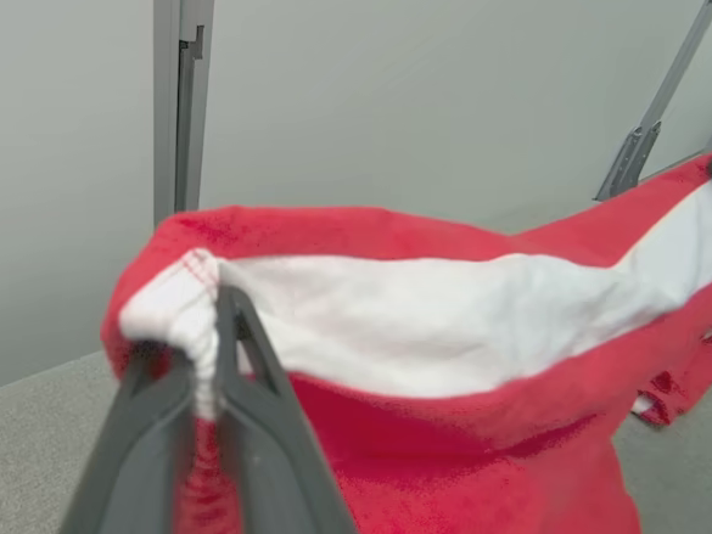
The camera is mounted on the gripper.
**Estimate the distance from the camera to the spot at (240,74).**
651 millimeters.

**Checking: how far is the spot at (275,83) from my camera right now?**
689 millimeters.

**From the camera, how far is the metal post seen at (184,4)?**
559 millimeters.

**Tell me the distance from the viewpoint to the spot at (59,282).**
622 millimeters.

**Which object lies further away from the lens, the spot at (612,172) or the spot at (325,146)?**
The spot at (612,172).

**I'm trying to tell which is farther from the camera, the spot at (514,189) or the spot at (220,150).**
The spot at (514,189).

